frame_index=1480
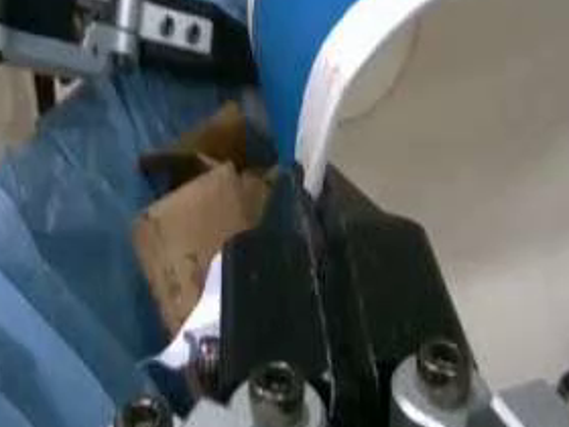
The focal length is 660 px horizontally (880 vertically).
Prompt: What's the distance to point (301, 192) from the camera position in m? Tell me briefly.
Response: The depth of point (301, 192) is 0.131 m.

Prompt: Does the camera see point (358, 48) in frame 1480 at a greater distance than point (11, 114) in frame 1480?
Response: No.

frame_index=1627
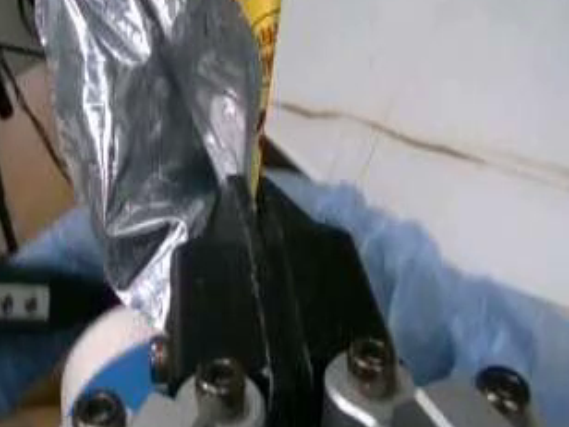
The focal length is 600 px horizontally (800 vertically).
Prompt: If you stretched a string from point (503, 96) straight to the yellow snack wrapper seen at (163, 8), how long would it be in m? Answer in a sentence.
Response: Measured point to point, point (503, 96) and the yellow snack wrapper seen at (163, 8) are 0.346 m apart.

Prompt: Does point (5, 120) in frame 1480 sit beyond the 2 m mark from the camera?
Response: No.

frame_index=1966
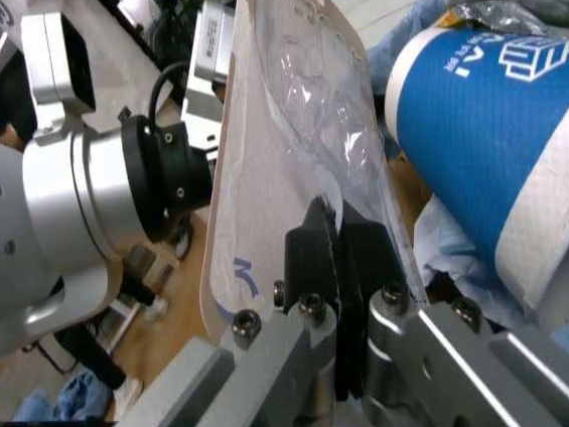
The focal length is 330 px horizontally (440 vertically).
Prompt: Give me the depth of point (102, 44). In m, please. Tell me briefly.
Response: The z-distance from the camera to point (102, 44) is 1.128 m.

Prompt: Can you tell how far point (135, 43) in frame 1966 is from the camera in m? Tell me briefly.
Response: The depth of point (135, 43) in frame 1966 is 1.230 m.

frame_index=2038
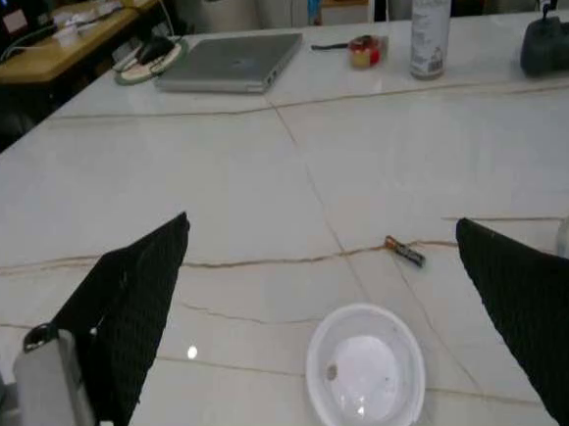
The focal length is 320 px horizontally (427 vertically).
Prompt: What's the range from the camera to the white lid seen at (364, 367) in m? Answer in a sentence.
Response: As far as I can tell, the white lid seen at (364, 367) is 0.270 m from the camera.

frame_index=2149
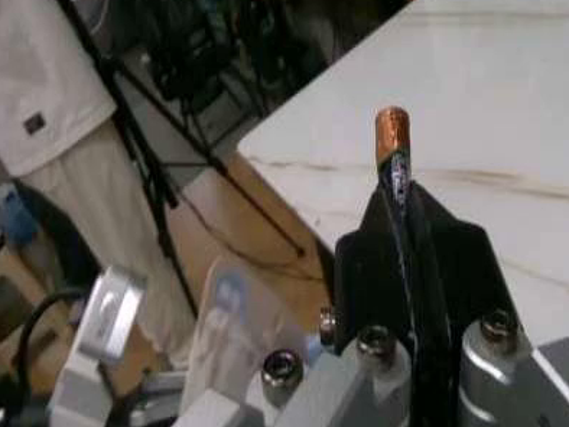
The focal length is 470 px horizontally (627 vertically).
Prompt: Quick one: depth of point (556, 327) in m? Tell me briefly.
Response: The picture puts point (556, 327) at a depth of 0.366 m.

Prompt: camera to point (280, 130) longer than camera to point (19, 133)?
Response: No.

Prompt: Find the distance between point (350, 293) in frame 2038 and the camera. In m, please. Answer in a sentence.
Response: Looking through the camera, point (350, 293) in frame 2038 is about 0.330 m away.

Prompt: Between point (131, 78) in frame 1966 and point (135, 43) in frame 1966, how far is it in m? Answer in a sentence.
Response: The vector from point (135, 43) in frame 1966 to point (131, 78) in frame 1966 has a length of 0.110 m.

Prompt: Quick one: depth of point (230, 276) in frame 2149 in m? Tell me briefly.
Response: The depth of point (230, 276) in frame 2149 is 0.250 m.

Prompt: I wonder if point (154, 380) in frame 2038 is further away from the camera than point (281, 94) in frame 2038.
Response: No.

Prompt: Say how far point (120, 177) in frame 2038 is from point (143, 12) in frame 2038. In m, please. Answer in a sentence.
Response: Going straight from point (120, 177) in frame 2038 to point (143, 12) in frame 2038 covers 1.289 m.

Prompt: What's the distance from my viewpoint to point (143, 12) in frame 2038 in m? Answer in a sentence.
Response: The distance from the camera to point (143, 12) in frame 2038 is 1.585 m.

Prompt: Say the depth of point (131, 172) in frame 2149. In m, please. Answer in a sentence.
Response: The range from the camera to point (131, 172) in frame 2149 is 1.459 m.

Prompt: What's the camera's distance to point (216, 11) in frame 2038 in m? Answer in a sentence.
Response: From the lens, point (216, 11) in frame 2038 is about 2.302 m away.

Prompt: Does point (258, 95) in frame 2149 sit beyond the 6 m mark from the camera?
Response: No.

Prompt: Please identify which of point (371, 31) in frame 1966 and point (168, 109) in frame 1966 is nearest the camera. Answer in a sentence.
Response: Comparing point (371, 31) in frame 1966 with point (168, 109) in frame 1966, the nearer to the camera is point (371, 31) in frame 1966.

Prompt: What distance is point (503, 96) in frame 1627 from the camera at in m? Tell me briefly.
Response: Point (503, 96) in frame 1627 sits 0.429 m from the camera.

